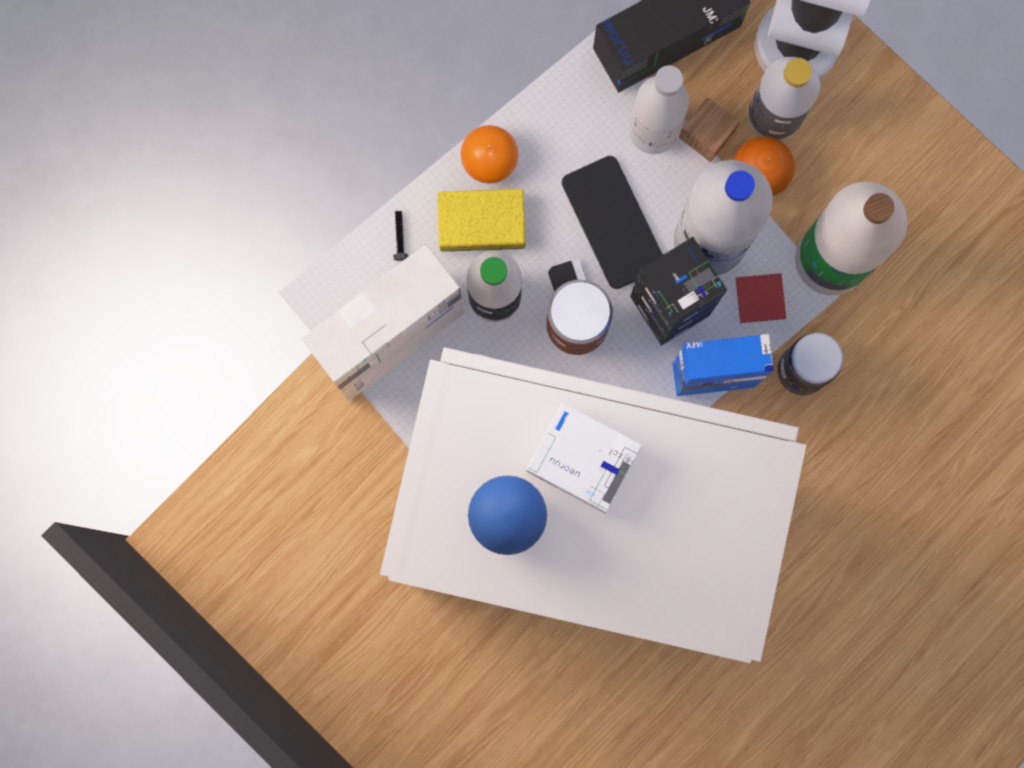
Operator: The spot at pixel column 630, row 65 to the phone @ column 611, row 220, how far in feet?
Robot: 0.6 feet
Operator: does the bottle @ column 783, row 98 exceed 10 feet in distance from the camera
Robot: No
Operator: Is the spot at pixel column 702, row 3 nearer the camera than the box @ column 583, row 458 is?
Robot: No
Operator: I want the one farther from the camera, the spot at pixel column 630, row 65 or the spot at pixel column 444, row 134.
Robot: The spot at pixel column 444, row 134
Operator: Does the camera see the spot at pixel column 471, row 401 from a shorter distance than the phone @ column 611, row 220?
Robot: Yes
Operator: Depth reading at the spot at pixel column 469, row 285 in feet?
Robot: 7.3 feet
